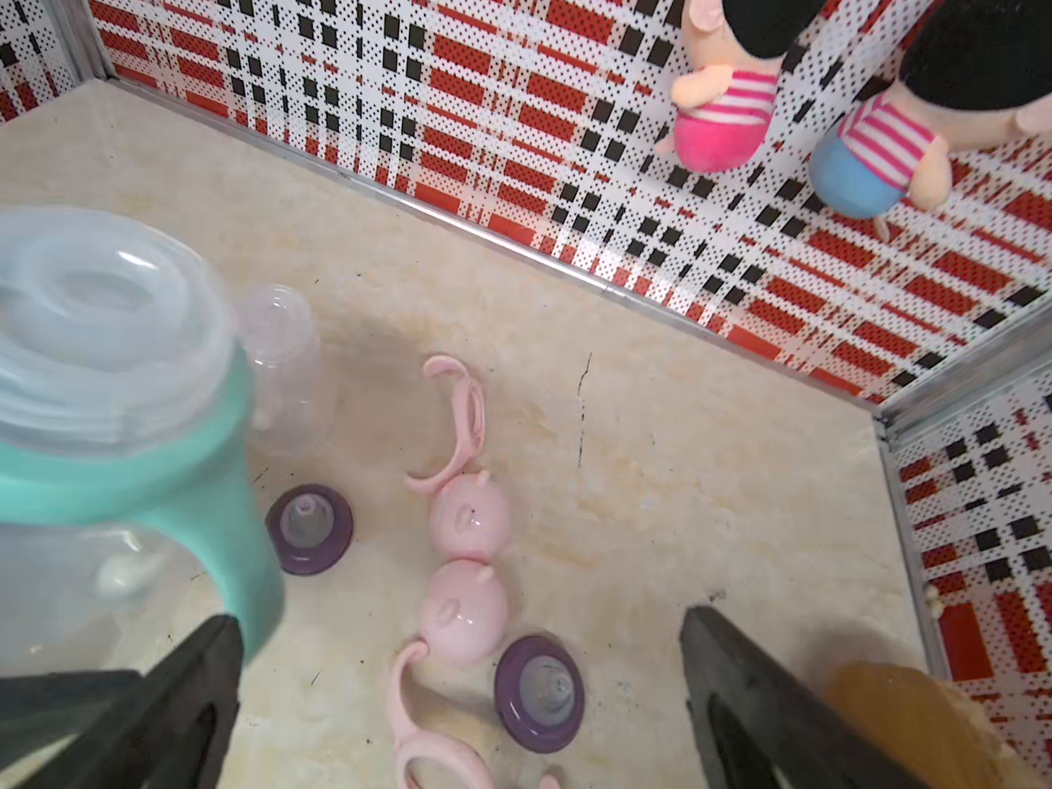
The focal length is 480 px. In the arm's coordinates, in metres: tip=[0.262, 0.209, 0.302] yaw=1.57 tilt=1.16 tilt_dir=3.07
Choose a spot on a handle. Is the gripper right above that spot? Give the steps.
Handle: at (243, 553)
Where the gripper would land: (382, 755)
Offset right in the picture: about -0.049 m
Offset up in the picture: about 0.019 m
Picture right, in the arm's axes = (cos(yaw), sin(yaw)) = (cos(1.57), sin(1.57)) = (0.001, 1.000)
Picture up, in the arm's axes = (-sin(yaw), cos(yaw)) = (-1.000, 0.001)
Move = offset right * picture right + offset up * picture up = -0.049 * (0.001, 1.000) + 0.019 * (-1.000, 0.001) = (-0.019, -0.049) m
Goal = tip + move = (0.262, 0.209) + (-0.019, -0.049) = (0.243, 0.160) m
Length of the move = sqrt((-0.019)^2 + (-0.049)^2) = 0.053 m
Lined up (within 0.02 m)? 0.053 >= 0.02, so no
